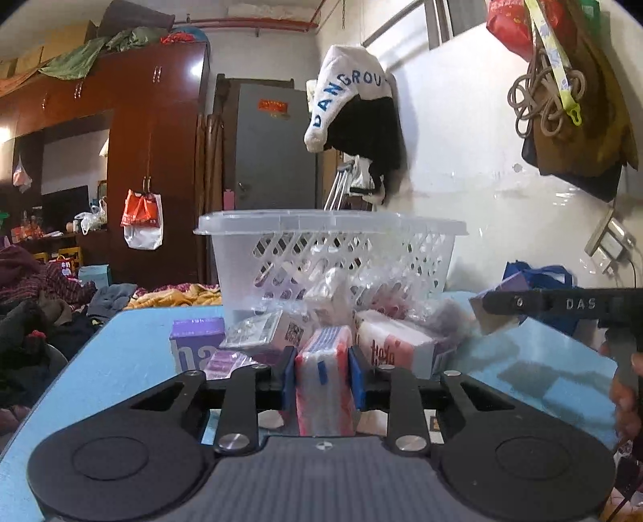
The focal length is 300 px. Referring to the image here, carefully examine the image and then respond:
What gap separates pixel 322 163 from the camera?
2679 mm

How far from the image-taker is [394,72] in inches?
49.61

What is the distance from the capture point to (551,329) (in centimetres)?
32.8

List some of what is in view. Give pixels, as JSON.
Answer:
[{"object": "QR-coded packet", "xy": [293, 331]}, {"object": "clear white basket", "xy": [329, 221]}]

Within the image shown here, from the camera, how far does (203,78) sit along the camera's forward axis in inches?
76.61

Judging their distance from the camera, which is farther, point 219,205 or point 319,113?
point 219,205

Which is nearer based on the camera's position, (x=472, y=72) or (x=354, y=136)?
(x=472, y=72)

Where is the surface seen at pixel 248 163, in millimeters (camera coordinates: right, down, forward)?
(-654, -1082, 2457)

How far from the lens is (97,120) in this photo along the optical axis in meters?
1.744

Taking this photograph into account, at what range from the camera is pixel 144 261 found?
6.876ft

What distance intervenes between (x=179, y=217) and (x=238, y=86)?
4.658ft

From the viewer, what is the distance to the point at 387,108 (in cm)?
128.8

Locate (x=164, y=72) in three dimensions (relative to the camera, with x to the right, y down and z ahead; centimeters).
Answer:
(-127.9, -173.1, 172.6)

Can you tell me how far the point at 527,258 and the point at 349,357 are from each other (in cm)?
85.0

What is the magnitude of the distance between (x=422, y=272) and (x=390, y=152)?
1.203m

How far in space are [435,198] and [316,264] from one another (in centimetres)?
105.1

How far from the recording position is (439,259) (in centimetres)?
30.9
